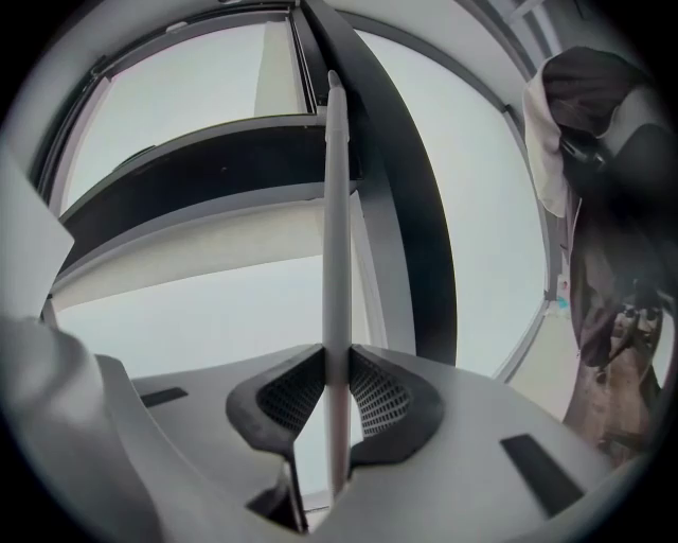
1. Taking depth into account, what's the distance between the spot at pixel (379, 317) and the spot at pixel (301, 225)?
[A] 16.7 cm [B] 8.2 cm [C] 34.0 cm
[A] 16.7 cm
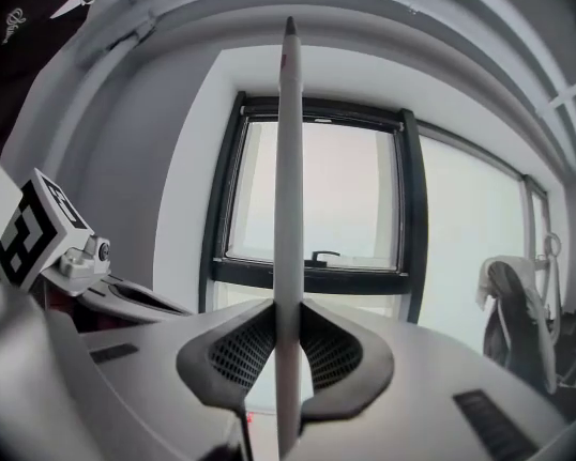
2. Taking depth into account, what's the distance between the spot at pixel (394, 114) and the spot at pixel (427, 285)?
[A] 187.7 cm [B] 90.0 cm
[B] 90.0 cm
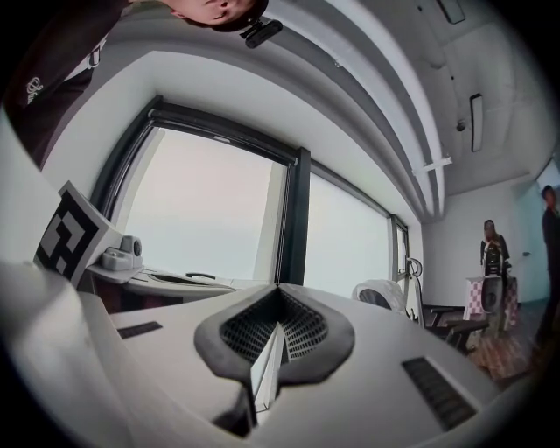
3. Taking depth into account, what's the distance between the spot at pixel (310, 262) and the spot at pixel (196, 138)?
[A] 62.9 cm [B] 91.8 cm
[B] 91.8 cm
